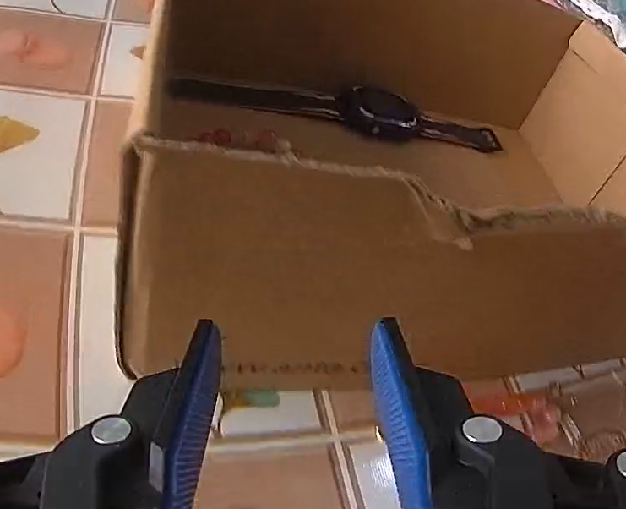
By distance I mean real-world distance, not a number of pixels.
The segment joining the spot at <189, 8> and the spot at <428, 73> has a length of 17.9 centimeters.
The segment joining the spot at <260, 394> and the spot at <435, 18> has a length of 27.3 centimeters.
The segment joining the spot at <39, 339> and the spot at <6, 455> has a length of 4.8 centimeters.
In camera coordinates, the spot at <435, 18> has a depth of 32.6 centimeters.
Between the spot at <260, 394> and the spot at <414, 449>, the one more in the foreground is the spot at <414, 449>.
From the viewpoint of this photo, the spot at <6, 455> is 14.5 centimeters away.
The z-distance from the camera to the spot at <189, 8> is 28.5 centimeters.
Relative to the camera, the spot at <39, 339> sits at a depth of 17.6 centimeters.
